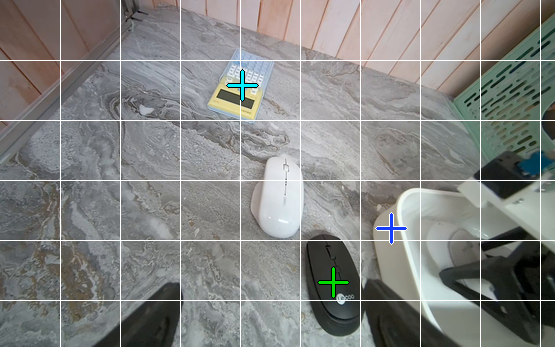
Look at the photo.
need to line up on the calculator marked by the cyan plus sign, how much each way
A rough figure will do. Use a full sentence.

The gripper is lined up with the calculator marked by the cyan plus sign once it moves 5 cm to the left and 7 cm up.

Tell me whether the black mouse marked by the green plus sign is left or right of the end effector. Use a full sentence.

Aligning the TCP with the black mouse marked by the green plus sign requires a shift to the right.

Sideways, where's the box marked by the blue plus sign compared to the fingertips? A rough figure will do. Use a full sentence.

To line the gripper up with the box marked by the blue plus sign, it needs to move 14 cm to the right.

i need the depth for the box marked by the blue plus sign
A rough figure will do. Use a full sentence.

The camera sees the box marked by the blue plus sign at a depth of 23 cm.

